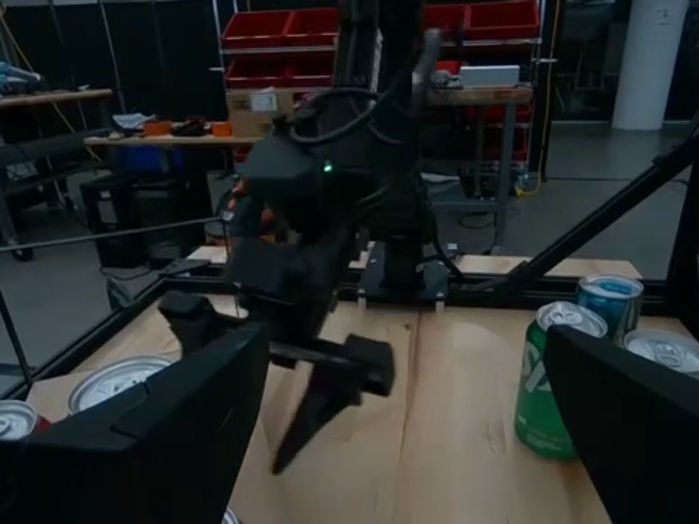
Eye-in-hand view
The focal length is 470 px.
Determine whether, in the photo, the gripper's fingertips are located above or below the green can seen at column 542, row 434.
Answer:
above
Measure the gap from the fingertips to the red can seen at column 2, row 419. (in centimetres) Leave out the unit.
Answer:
23.8
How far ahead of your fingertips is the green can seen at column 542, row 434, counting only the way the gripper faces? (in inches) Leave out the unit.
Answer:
8.9
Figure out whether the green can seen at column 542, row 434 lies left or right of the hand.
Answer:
right
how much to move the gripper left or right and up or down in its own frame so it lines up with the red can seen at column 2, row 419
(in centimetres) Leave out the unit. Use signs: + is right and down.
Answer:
[-19.5, 9.7]
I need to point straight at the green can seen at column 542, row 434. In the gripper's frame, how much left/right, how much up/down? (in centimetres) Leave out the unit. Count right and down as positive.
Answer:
[13.5, 21.1]
